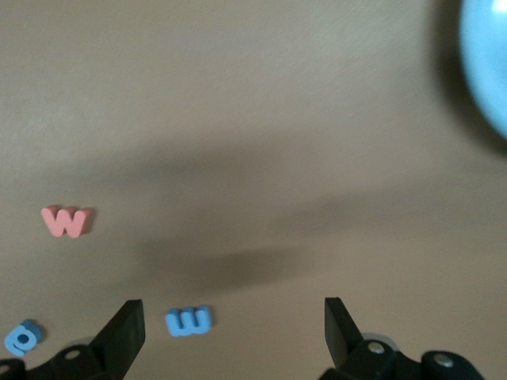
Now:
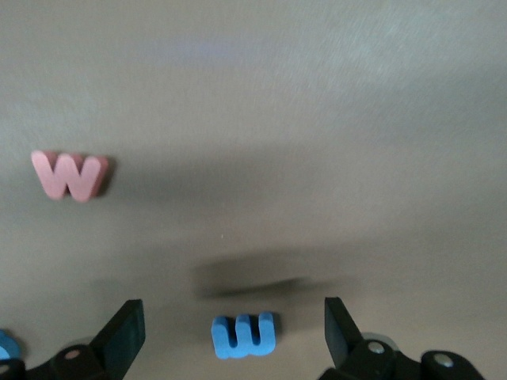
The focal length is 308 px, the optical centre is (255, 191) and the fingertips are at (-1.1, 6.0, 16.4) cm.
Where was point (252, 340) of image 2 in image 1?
[193, 324]
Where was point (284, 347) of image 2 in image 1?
[218, 328]
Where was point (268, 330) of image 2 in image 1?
[203, 317]
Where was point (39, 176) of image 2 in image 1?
[46, 223]
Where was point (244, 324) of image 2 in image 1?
[186, 313]
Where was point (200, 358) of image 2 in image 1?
[160, 336]
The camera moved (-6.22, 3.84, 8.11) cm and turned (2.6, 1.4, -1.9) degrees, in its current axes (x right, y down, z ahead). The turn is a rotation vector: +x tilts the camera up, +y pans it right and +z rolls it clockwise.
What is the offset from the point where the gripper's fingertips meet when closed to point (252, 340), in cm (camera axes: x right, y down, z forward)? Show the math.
Same point in image 1: (193, 324)
Lens distortion: small
Without the rotation = (193, 324) rotated by (-2.6, -1.4, 1.9) degrees = (179, 339)
Parallax in x = 179 - 252 = -73 px
Pixels from centre = 179 - 255 = -76 px
Depth = (focal length * move right - pixels from centre * move ahead) / parallax = (308 * (-6.22) - (-76) * 8.11) / (-73) = (-1915.76 - (-616.36)) / (-73) = -1299.4 / (-73) = 17.8 cm
Right of the camera = (x - centre x) * depth / focal length = (252 - 255) * 17.8 / 308 = -0.2 cm
Down from the camera = (y - centre y) * depth / focal length = (340 - 191) * 17.8 / 308 = 8.6 cm
From the fingertips = (right, down, depth) - fingertips = (-0.2, 8.6, 17.8) - (-1.1, 6.0, 16.4) = (0.9, 2.6, 1.4) cm
Between the fingers? no
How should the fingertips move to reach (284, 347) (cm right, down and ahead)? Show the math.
Same point in image 1: (218, 328)
Lens distortion: small
Without the rotation = (218, 328) rotated by (-2.6, -1.4, 1.9) degrees = (205, 344)
Parallax in x = 205 - 284 = -79 px
Pixels from centre = 205 - 255 = -50 px
Depth = (focal length * move right - pixels from centre * move ahead) / parallax = (308 * (-6.22) - (-50) * 8.11) / (-79) = (-1915.76 - (-405.5)) / (-79) = -1510.26 / (-79) = 19.1 cm
Right of the camera = (x - centre x) * depth / focal length = (284 - 255) * 19.1 / 308 = 1.8 cm
Down from the camera = (y - centre y) * depth / focal length = (347 - 191) * 19.1 / 308 = 9.7 cm
From the fingertips = (right, down, depth) - fingertips = (1.8, 9.7, 19.1) - (-1.1, 6.0, 16.4) = (2.9, 3.7, 2.7) cm
Between the fingers? no
